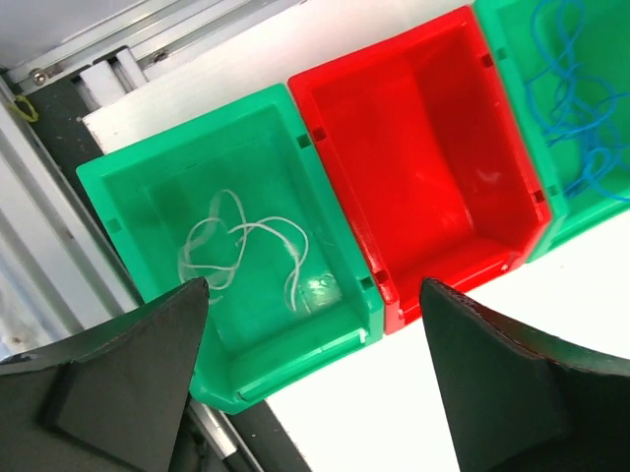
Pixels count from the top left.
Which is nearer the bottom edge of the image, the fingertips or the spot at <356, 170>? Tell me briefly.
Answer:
The fingertips are closer to the bottom edge than the spot at <356, 170>.
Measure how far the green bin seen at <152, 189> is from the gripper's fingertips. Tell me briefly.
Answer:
Roughly 17.4 cm.
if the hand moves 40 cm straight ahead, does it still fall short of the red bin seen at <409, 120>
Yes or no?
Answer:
no
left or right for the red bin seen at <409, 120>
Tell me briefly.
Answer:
Right, that's it.
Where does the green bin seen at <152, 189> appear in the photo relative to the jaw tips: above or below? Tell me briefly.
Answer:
The green bin seen at <152, 189> appears above the jaw tips in the photo.
